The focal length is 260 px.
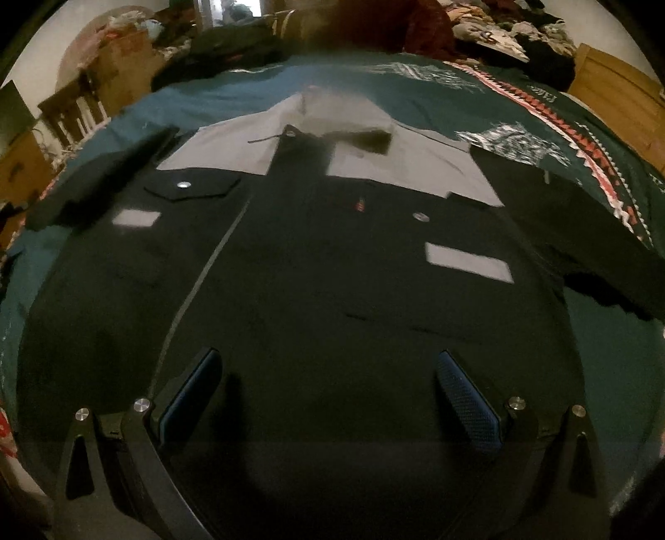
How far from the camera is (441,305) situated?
12.9cm

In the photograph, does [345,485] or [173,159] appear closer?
[345,485]

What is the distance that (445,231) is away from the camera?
0.527ft

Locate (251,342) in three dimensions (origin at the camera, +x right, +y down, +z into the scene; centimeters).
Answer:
(-4.2, 3.4, 12.7)

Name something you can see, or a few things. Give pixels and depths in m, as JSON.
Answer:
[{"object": "teal bedspread", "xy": [233, 96], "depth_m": 0.388}, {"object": "large dark jacket", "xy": [332, 270], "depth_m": 0.144}]

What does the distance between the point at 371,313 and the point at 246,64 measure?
3.014 feet

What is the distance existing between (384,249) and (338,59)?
2.813 feet

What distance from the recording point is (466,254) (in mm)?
149

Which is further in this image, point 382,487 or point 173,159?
point 173,159

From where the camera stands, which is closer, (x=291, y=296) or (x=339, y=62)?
(x=291, y=296)

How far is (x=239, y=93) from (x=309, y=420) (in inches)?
22.12

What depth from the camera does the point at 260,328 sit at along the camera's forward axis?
13.0 centimetres

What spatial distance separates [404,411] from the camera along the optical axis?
10.6 centimetres

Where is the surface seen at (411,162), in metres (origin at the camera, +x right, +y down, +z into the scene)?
(0.078, -0.111, 0.220)

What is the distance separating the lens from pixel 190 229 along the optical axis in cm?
17.4

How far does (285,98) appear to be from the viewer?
1.153 ft

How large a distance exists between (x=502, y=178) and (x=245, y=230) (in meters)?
0.254

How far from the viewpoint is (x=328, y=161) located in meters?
0.211
